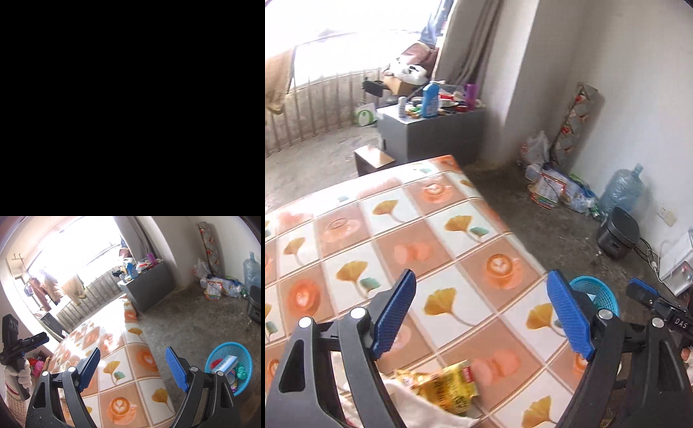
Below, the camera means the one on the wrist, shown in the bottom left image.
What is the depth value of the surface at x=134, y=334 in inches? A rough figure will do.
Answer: 11 inches
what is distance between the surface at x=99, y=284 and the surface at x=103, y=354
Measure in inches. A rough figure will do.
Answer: 88 inches
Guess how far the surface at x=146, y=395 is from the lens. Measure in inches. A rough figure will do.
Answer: 6 inches
